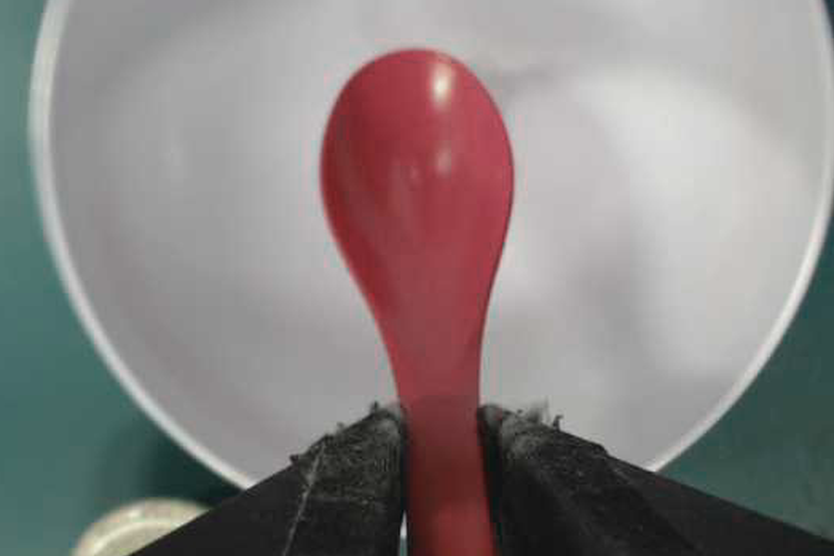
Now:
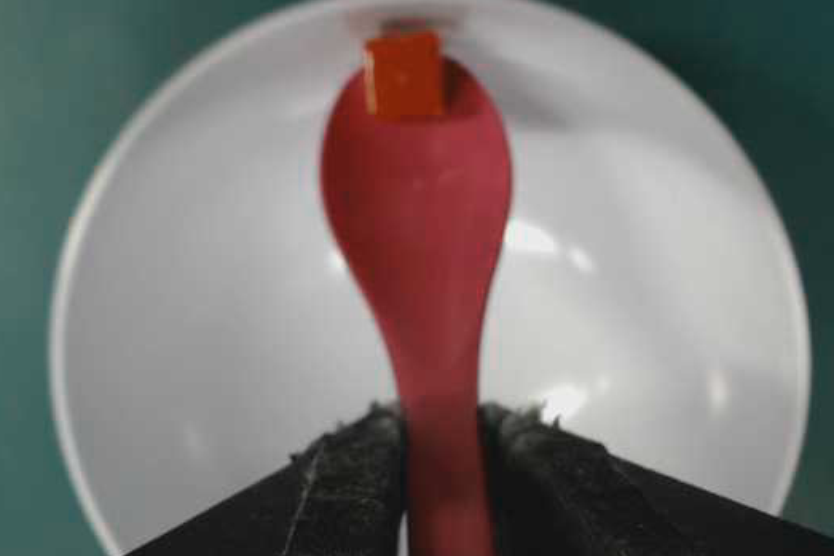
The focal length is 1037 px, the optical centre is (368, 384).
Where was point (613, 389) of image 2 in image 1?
[636, 189]
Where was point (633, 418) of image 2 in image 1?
[657, 216]
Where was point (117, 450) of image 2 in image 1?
[114, 232]
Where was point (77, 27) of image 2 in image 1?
out of view
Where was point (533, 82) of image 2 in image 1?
out of view
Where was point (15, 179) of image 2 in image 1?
out of view
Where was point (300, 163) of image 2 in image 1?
out of view
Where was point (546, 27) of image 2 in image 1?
out of view
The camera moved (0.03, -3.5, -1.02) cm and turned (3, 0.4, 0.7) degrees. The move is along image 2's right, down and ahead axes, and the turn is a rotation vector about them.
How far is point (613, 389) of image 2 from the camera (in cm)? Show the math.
Match in image 1: (636, 189)
Lens distortion: small
Corrected for the turn = (636, 189) rotated by (-3, -0.4, -0.7) degrees = (624, 242)
Disparity in y = 242 - 389 = -147 px
Pixels from centre = 242 - 384 = -142 px
Depth = (focal length * move down - pixels from centre * move ahead) / disparity = (1037 * (-3.5) - (-142) * (-1.02)) / (-147) = (-3629.5 - 144.84) / (-147) = -3774.34 / (-147) = 25.7 cm
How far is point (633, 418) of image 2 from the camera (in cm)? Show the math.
Match in image 1: (657, 216)
Lens distortion: small
Corrected for the turn = (657, 216) rotated by (-3, -0.4, -0.7) degrees = (645, 268)
Disparity in y = 268 - 418 = -150 px
Pixels from centre = 268 - 384 = -116 px
Depth = (focal length * move down - pixels from centre * move ahead) / disparity = (1037 * (-3.5) - (-116) * (-1.02)) / (-150) = (-3629.5 - 118.32) / (-150) = -3747.82 / (-150) = 25.0 cm
